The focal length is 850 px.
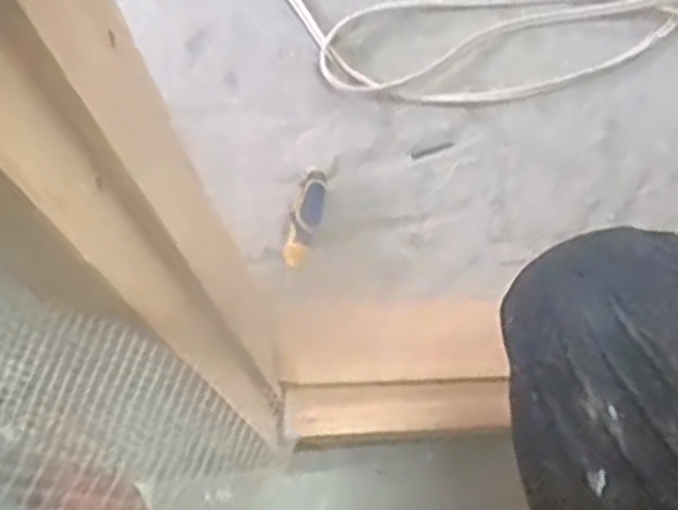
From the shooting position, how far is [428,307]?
2.670 ft

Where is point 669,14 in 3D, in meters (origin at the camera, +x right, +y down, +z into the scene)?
(0.376, -0.274, 0.939)

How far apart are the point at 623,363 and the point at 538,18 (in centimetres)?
60.2

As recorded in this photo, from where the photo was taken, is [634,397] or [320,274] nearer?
[634,397]

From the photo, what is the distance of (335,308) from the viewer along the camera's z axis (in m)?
0.79

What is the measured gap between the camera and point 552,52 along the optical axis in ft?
3.04

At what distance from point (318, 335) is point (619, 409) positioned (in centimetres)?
35.7

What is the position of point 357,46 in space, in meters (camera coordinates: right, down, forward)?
(0.022, -0.236, 0.968)

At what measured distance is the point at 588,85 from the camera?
924 mm

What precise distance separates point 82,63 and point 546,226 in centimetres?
66.3

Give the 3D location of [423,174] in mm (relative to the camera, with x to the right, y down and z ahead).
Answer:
(90, -85, 898)

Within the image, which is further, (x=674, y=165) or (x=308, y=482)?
(x=674, y=165)

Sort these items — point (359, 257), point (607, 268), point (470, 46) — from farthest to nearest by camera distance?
point (470, 46)
point (359, 257)
point (607, 268)

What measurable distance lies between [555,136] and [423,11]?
20.8 cm

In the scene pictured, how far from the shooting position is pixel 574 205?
0.88m

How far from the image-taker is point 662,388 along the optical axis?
43.2 centimetres

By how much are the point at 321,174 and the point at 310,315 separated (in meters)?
0.18

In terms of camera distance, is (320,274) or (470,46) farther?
(470,46)

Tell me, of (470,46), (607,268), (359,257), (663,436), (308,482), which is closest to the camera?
(663,436)

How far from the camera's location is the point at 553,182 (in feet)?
2.93

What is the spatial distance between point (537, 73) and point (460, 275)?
257 millimetres

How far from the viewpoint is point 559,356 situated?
0.47 metres

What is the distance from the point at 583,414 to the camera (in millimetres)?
461
